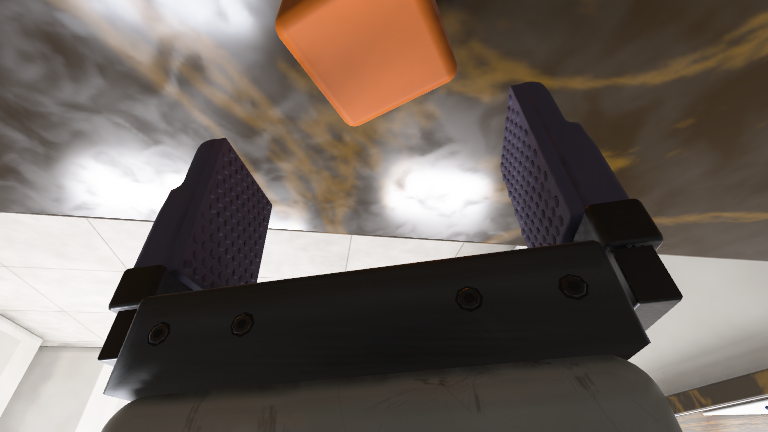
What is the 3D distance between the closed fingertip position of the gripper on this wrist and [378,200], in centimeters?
13.1

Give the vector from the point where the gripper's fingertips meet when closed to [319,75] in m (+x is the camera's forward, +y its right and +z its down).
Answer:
(-0.003, -0.019, -0.028)

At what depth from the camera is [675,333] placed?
1.014 metres

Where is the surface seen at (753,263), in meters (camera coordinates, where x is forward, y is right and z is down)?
(0.842, 0.889, 0.114)

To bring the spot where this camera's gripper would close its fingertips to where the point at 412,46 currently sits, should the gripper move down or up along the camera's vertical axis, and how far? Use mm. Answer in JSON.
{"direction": "up", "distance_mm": 35}

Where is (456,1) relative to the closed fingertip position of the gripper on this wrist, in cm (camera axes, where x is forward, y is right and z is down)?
(2.6, 3.6, -7.2)

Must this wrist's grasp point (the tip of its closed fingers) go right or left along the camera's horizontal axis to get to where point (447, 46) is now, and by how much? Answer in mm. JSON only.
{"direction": "right", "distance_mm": 26}

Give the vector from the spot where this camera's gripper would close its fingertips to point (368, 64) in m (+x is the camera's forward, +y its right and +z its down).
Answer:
(-0.005, -0.001, -0.031)

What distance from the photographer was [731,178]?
0.256 meters

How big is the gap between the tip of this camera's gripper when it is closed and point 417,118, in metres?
0.085

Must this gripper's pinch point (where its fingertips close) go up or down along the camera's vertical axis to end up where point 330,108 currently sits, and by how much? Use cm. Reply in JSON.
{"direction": "up", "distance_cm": 3.7}

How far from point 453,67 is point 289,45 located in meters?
0.058

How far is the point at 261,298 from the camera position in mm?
70

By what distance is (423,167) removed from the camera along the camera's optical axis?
0.769 feet

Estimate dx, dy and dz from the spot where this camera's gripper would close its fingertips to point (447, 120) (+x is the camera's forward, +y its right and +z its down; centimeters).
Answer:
(7.6, 4.1, -3.3)

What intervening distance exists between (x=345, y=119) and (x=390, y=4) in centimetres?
4.7

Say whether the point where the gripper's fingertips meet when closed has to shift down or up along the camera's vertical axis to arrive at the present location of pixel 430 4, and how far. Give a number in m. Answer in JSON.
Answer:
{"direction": "up", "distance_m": 0.045}

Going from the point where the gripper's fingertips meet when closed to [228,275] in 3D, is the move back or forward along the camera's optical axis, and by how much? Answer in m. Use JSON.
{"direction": "back", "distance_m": 0.019}

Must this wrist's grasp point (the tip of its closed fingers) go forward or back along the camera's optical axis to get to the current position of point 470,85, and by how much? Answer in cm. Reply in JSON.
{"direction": "forward", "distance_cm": 5.9}

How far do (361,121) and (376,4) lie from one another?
0.146ft
